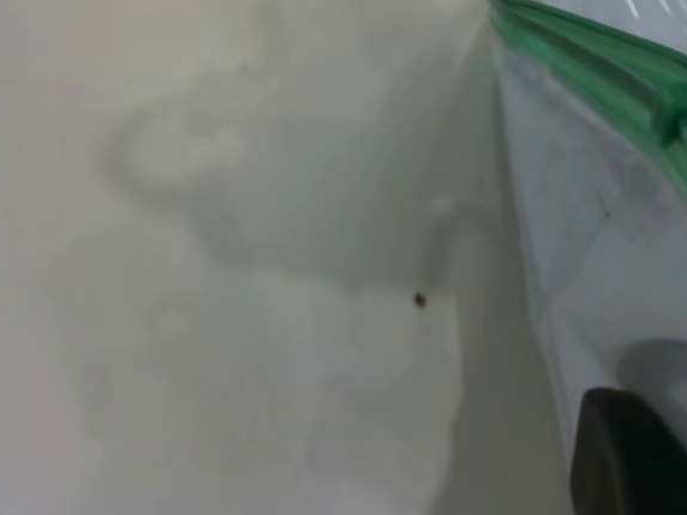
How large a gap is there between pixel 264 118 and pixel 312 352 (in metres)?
0.093

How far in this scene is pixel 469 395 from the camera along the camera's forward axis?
0.227 metres

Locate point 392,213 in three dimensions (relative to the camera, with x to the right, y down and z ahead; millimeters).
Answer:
(17, -15, 255)

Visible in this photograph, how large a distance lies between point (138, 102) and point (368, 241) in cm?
10.4

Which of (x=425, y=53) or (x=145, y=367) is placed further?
(x=425, y=53)

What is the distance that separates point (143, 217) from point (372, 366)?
9.6 cm

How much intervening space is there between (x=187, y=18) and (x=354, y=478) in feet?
0.621

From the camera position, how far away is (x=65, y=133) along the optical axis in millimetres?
276

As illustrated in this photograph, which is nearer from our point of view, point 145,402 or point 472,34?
point 145,402

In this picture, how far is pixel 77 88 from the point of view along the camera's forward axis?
0.932 ft

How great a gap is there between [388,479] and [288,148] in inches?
4.80

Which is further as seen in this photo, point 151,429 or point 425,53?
point 425,53

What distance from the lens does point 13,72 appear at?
0.288 metres

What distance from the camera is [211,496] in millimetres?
219

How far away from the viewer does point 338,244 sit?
9.89 inches

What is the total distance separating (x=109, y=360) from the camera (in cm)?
23.9

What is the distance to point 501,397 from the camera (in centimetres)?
22.7

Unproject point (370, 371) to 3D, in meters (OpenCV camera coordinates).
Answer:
(0.009, 0.036, 0.232)

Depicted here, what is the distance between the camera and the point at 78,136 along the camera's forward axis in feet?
0.903

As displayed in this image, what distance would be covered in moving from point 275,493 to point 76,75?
176mm

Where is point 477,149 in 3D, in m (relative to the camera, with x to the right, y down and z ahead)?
(0.048, -0.039, 0.265)
